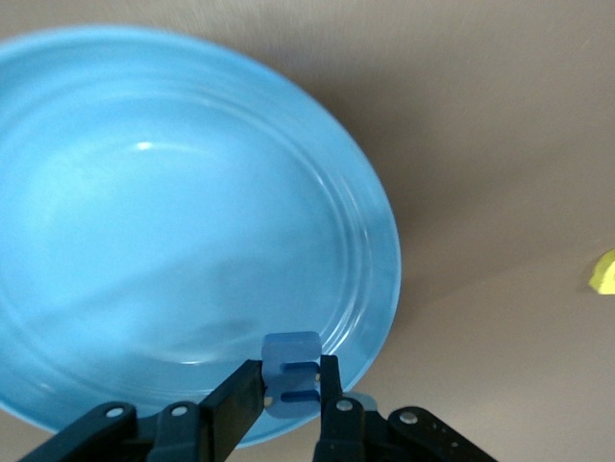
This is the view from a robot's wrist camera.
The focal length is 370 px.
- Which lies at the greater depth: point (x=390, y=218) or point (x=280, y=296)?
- Point (x=280, y=296).
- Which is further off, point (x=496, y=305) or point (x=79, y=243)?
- Point (x=496, y=305).
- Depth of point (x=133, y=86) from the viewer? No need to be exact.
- 13 centimetres.
